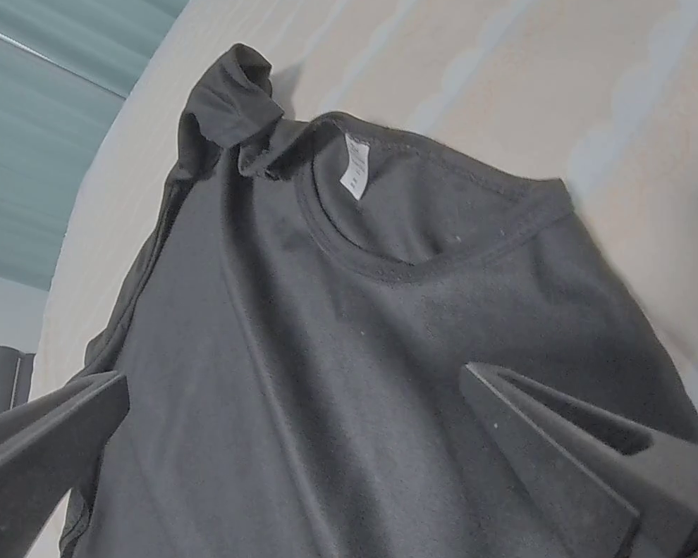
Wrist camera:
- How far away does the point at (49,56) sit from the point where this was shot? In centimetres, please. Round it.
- 99 cm
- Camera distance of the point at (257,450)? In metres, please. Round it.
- 0.18 m
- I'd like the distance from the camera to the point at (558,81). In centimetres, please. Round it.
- 13 cm
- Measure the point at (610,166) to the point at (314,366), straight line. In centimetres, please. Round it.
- 15 cm
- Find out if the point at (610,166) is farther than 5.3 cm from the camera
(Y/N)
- Y
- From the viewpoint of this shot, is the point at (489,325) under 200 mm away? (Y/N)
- Y
